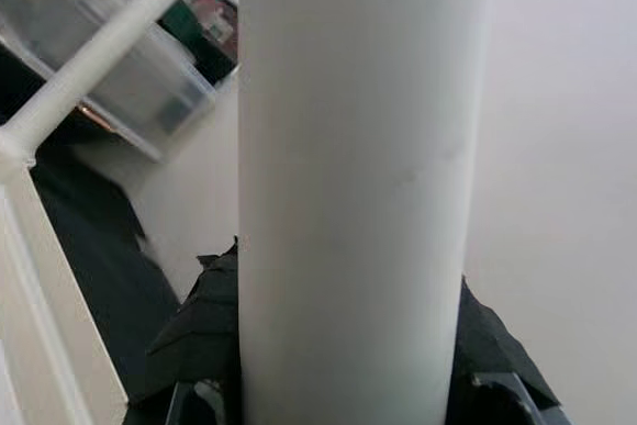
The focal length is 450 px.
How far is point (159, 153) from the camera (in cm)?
76.0
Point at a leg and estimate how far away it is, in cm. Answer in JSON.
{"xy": [358, 205], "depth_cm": 5.4}
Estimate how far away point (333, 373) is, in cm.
5.6
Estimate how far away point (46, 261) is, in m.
0.39
